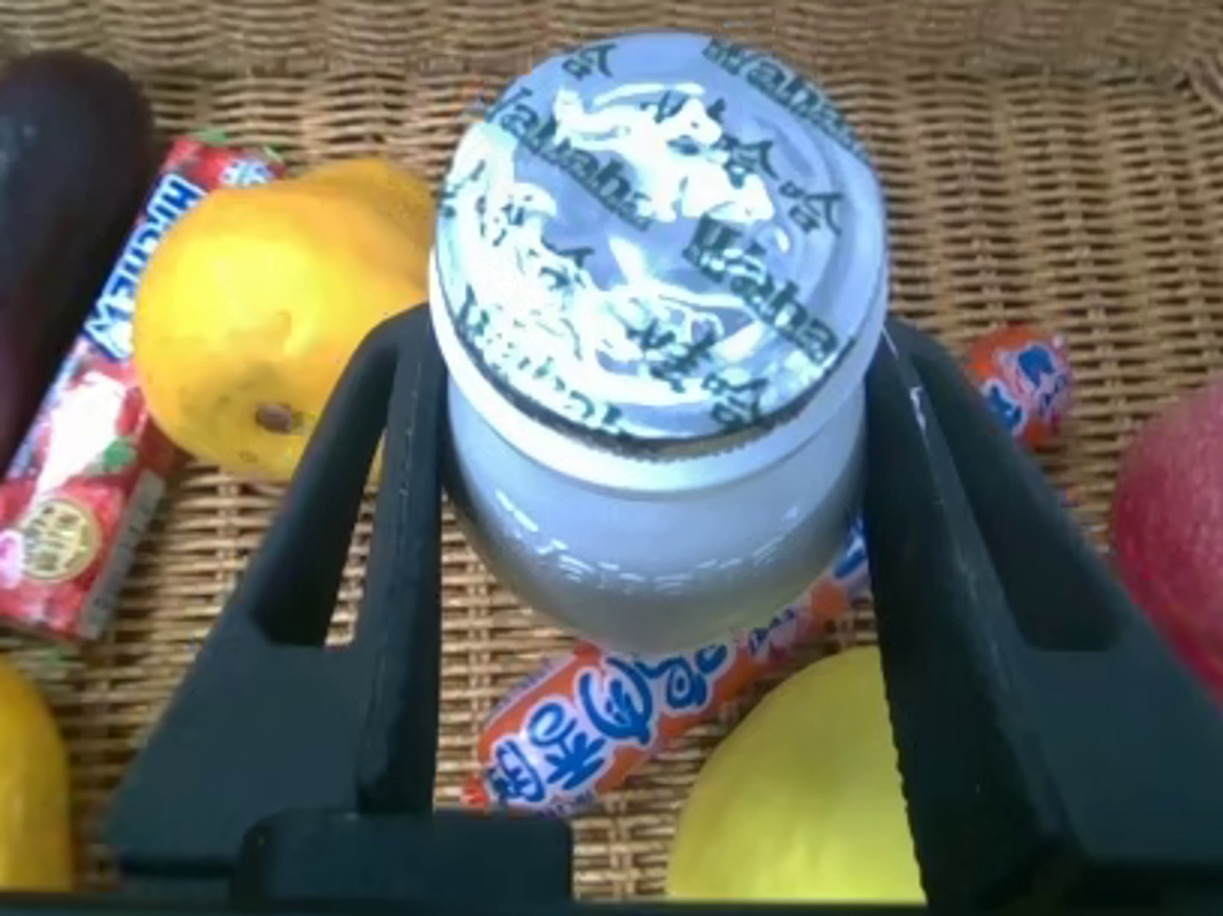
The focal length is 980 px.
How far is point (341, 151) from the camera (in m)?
0.273
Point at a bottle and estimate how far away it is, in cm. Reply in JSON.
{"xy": [656, 283], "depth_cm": 8.3}
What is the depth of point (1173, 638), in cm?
19.8
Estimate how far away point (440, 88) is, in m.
0.281
